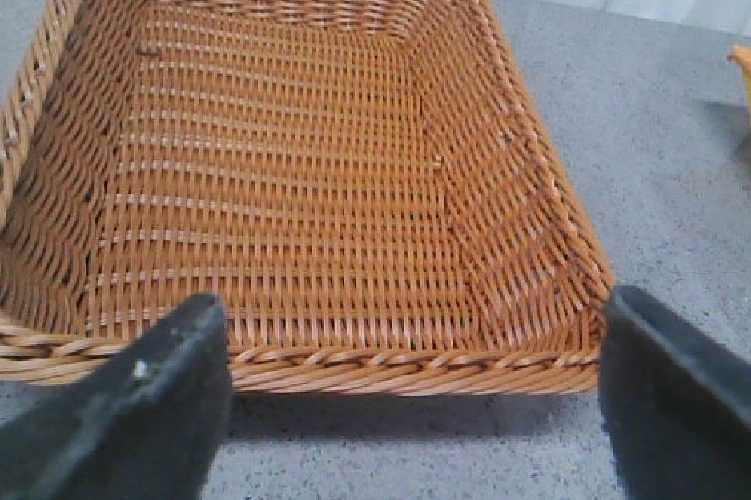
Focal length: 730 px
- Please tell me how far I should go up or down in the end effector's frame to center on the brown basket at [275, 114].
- 0.044m down
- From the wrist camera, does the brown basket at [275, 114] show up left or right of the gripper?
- left
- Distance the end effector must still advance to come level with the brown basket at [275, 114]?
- roughly 0.299m
